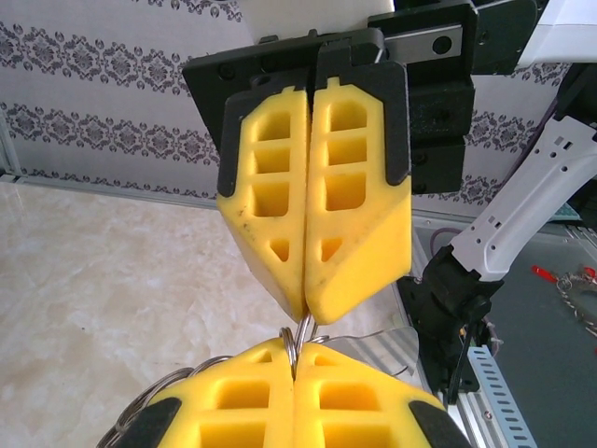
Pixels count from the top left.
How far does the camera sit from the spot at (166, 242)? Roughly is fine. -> About 60 centimeters.
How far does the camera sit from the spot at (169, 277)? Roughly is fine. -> About 55 centimeters.
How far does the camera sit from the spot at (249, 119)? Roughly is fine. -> About 11 centimeters.
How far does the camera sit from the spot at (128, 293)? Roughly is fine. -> About 51 centimeters.
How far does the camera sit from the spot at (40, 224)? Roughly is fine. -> About 58 centimeters.
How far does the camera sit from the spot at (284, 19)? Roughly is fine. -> About 13 centimeters.
